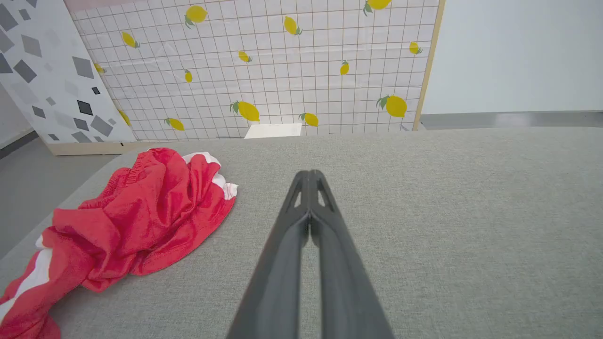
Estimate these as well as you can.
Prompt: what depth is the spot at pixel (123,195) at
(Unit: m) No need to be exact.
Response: Somewhere near 0.22 meters.

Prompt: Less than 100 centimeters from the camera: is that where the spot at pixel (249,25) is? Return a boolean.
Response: True

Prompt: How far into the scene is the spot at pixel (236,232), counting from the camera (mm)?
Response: Around 264 millimeters.

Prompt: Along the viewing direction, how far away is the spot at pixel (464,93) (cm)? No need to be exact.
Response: Somewhere near 96 centimeters.

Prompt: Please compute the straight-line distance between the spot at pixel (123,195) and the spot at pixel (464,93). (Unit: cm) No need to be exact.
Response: They're about 117 centimeters apart.

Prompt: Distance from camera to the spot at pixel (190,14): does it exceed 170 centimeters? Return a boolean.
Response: False

